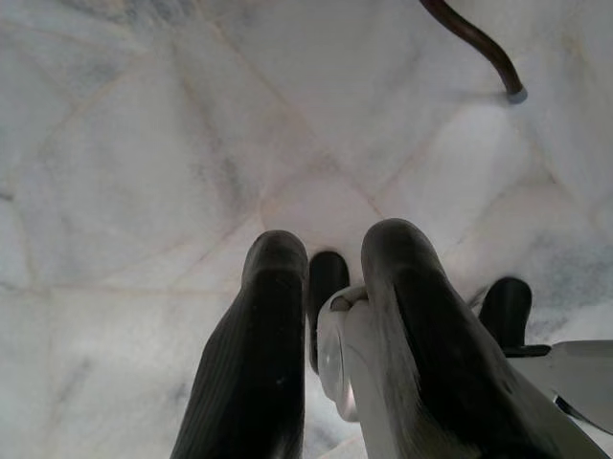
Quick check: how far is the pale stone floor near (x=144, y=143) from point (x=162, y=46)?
16 cm.
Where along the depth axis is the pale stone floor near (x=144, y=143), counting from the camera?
63 cm.
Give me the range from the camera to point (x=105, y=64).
63 cm.
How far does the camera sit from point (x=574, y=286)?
63 cm.
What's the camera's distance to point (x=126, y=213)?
63 cm.
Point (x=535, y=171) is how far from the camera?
64 cm.
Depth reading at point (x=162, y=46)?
63 cm.
